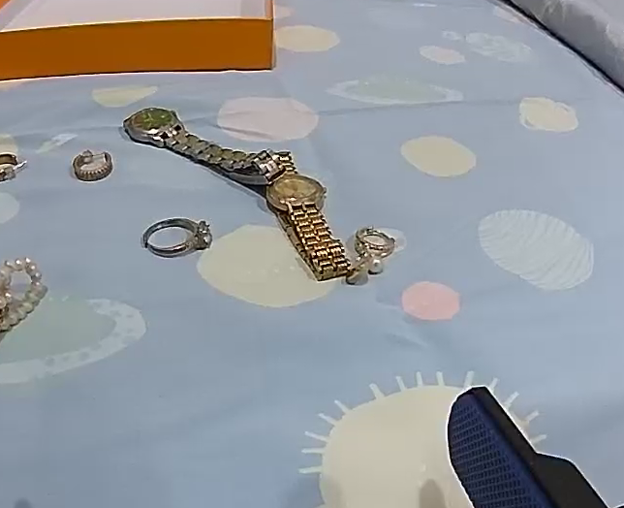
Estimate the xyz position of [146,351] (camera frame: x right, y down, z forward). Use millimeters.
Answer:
(-51, 31, 179)

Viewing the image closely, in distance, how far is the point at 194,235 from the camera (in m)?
0.221

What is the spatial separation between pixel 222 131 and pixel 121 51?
0.096 meters

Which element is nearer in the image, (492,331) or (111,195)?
(492,331)

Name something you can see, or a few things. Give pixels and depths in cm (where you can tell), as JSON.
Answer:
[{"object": "gold watch", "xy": [307, 212], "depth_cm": 23.0}, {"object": "silver watch", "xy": [205, 144], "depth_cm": 26.4}, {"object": "small earring", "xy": [375, 246], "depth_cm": 22.1}, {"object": "ring", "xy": [176, 237]}]

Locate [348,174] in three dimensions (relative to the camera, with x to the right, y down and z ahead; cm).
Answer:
(1.6, -3.4, 25.8)

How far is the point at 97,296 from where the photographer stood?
0.195 meters

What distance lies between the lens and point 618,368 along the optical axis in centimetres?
18.3

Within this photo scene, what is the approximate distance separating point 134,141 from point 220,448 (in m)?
0.169

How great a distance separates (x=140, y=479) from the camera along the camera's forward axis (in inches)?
5.77

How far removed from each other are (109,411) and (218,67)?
23.0 cm

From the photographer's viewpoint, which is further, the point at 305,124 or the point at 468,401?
the point at 305,124

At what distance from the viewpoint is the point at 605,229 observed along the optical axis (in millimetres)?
239

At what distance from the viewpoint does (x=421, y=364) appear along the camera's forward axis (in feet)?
0.600

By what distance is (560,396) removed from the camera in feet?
0.573

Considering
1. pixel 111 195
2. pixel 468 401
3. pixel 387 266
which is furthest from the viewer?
pixel 111 195

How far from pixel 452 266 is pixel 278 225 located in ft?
0.223

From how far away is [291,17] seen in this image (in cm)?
41.2
